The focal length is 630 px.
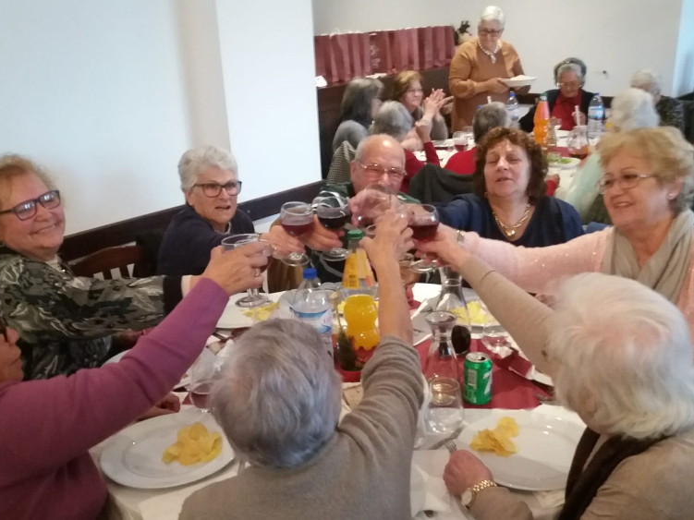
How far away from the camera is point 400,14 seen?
8.02 m

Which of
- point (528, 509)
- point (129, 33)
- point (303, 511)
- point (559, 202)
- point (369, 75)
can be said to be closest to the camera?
point (303, 511)

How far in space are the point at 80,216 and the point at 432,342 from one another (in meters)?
2.12

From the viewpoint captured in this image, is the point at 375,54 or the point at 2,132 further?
the point at 375,54

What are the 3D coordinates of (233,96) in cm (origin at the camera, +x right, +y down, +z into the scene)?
(-61, -89, 346)

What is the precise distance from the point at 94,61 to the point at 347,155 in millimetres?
1568

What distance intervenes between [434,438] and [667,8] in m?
6.41

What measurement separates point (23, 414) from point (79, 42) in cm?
234

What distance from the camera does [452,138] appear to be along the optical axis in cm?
582

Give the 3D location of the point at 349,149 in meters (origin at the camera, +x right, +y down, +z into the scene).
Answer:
(0.02, -0.72, 4.09)

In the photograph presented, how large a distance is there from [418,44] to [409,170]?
3746 millimetres

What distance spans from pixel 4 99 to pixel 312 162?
1784 mm

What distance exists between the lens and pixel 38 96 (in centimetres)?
294

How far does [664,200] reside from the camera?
1814mm

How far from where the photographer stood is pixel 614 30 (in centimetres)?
672

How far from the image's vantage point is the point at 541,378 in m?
1.70

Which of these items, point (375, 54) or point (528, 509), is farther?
point (375, 54)

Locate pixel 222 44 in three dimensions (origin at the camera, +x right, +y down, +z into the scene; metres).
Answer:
(-0.65, -1.13, 3.35)

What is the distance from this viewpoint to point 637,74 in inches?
193

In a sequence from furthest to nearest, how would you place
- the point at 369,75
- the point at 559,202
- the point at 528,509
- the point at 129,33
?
the point at 369,75, the point at 129,33, the point at 559,202, the point at 528,509

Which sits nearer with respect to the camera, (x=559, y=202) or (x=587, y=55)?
(x=559, y=202)

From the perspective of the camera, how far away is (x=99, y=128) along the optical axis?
3181 millimetres

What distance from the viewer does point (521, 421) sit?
154 centimetres
